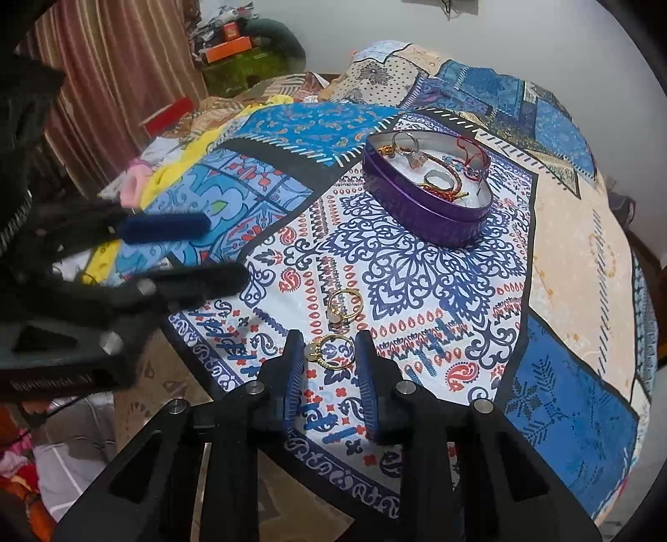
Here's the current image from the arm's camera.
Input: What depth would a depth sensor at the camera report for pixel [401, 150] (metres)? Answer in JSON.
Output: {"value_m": 0.174}
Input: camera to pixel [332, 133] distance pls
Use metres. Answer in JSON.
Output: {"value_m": 0.263}
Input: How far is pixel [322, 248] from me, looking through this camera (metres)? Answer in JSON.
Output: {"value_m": 0.161}
